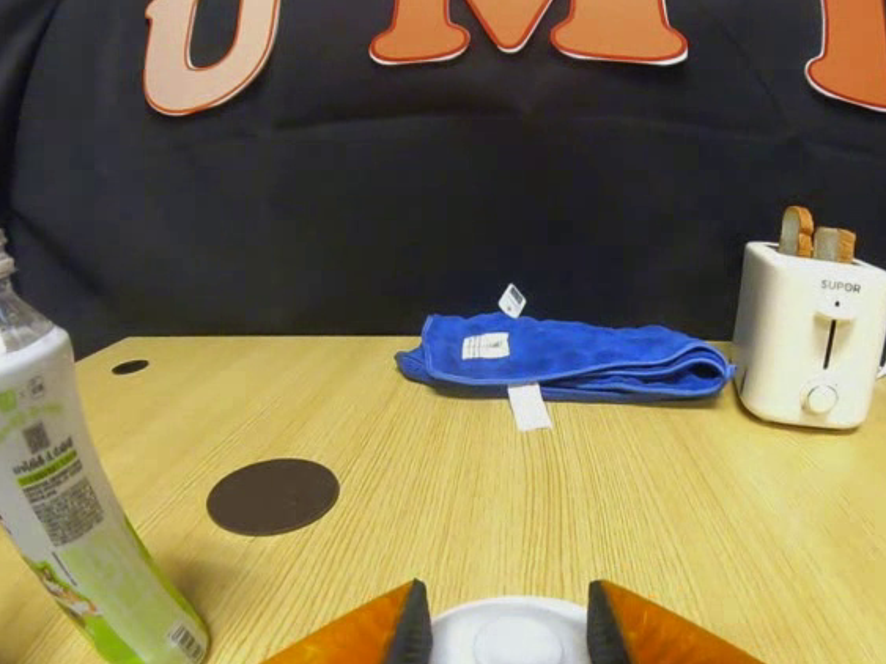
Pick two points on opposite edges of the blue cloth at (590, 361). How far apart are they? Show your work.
Physical size ~ 34.8 cm
Edge pixels: (417, 346), (732, 374)
Size in pixels = sqrt((732 - 417)**2 + (374 - 346)**2) = 316 px
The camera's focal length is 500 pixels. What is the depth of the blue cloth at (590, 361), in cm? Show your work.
Distance = focal length * physical size / size in pixels = 500 * 34.8 / 316 = 55.1 cm
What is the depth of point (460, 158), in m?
0.597
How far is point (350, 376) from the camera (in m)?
0.564
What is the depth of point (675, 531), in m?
0.289
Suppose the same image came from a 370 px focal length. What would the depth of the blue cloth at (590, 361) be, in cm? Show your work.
Distance = focal length * physical size / size in pixels = 370 * 34.8 / 316 = 40.7 cm
